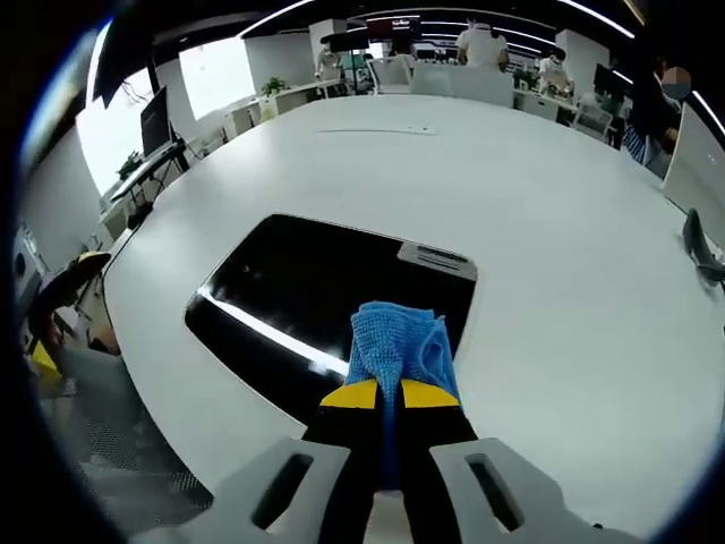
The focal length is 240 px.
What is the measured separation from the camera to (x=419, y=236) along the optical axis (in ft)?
0.678

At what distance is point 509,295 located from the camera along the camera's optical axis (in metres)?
0.157

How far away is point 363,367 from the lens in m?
0.109

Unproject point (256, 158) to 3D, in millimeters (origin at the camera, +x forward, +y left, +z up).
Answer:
(436, 269, 262)

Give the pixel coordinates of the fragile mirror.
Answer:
(295,295)

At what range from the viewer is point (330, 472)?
0.151 feet

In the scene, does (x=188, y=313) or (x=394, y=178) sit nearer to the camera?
(x=188, y=313)

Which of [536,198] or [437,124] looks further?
[437,124]

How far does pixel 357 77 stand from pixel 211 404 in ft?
14.730

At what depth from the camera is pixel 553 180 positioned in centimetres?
26.9

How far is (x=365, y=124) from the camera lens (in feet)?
1.587

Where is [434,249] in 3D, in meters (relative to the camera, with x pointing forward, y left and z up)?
(0.189, -0.047, 0.021)

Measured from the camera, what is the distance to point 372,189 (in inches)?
10.52

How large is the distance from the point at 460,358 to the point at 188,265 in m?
0.302

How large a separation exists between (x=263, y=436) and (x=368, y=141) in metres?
0.456

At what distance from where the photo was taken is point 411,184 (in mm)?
268

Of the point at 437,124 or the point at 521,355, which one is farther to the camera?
the point at 437,124

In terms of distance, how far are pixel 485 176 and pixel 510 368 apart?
252 millimetres
